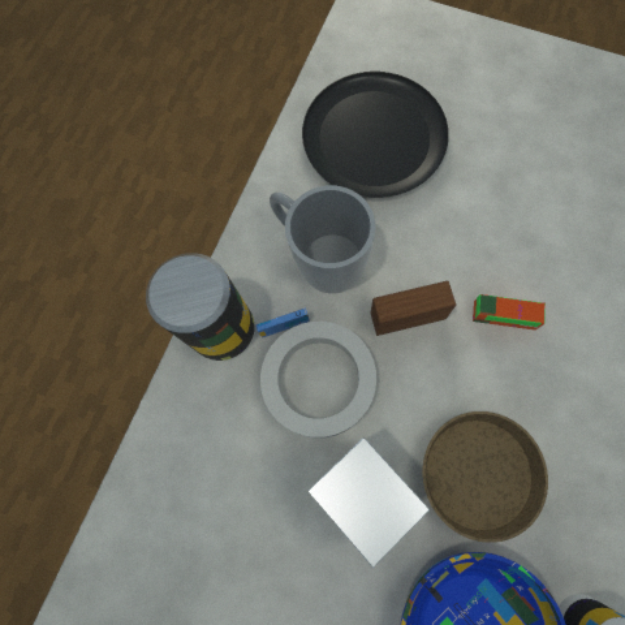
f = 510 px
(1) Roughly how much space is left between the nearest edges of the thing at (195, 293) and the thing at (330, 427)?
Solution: approx. 2.4 cm
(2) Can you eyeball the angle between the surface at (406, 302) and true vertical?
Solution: approx. 90°
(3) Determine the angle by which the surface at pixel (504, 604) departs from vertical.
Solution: approx. 90°
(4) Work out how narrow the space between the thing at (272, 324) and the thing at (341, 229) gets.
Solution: approx. 2.5 cm
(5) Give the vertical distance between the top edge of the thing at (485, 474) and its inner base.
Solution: approx. 2.2 cm
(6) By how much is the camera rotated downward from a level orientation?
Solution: approx. 73°
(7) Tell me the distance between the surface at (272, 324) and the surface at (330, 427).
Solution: approx. 11.0 cm
